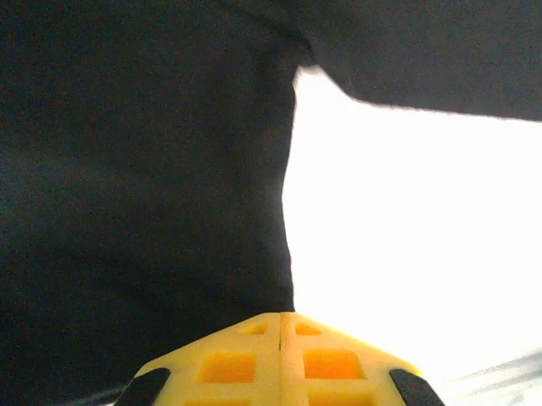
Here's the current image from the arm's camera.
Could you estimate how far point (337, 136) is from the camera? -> Around 5.9 in.
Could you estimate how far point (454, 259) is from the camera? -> Around 8.5 in.
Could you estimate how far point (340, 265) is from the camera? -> Around 7.4 in.
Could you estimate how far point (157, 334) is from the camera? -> Around 6.1 in.
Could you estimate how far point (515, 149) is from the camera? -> Around 7.4 in.
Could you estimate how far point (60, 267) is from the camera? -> Around 5.3 in.
